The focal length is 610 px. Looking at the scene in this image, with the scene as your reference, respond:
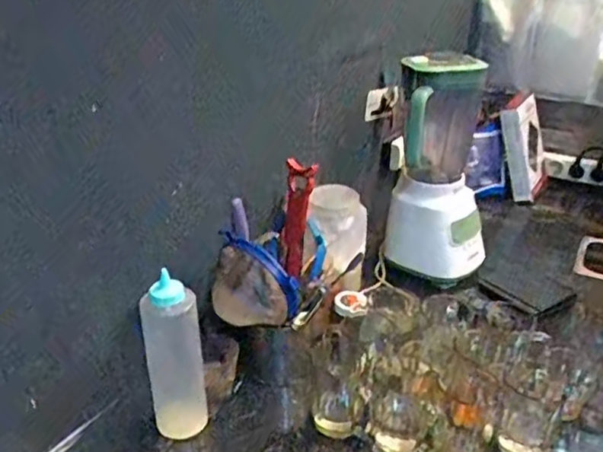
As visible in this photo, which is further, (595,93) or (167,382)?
(595,93)

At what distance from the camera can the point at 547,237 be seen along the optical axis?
1467 mm

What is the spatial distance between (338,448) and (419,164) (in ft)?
1.740

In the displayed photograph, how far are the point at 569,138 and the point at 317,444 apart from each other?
110.4 centimetres

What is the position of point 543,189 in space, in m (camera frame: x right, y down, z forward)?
(0.659, -0.098, 1.659)

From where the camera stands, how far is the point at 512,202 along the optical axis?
58.94 inches

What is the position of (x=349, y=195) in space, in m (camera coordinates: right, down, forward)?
(0.083, -0.054, 1.064)

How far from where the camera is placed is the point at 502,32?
4.696ft

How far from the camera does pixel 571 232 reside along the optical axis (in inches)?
56.44

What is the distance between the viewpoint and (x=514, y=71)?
1.601 meters

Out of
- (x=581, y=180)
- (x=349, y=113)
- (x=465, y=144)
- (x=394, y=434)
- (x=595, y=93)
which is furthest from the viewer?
(x=581, y=180)

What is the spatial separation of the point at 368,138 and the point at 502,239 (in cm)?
50.5

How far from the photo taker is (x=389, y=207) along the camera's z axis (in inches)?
47.92

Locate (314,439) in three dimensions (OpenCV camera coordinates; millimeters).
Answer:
(17, 284, 811)

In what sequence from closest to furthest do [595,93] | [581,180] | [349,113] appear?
[349,113] → [595,93] → [581,180]

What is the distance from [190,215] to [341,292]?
0.330m

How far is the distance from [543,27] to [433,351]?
753mm

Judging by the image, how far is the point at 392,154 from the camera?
1324 mm

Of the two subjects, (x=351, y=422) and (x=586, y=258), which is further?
(x=586, y=258)

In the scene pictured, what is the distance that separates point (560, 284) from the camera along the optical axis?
1.213m

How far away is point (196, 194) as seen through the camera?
0.771 meters

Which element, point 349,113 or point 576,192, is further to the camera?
point 576,192

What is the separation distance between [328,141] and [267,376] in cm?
53.2
